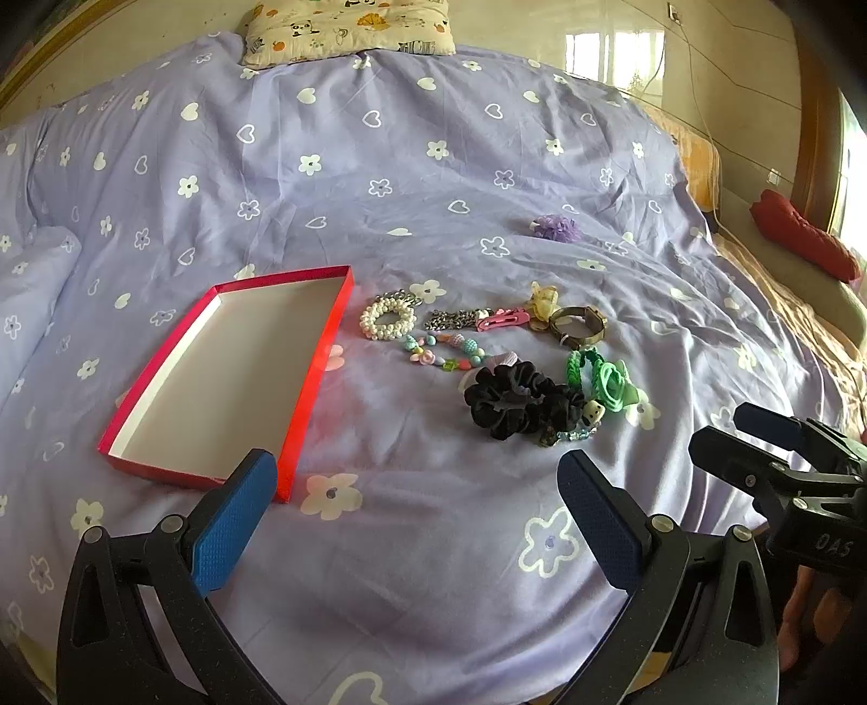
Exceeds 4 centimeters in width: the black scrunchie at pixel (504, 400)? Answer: yes
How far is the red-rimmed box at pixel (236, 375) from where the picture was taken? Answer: 29.3 centimeters
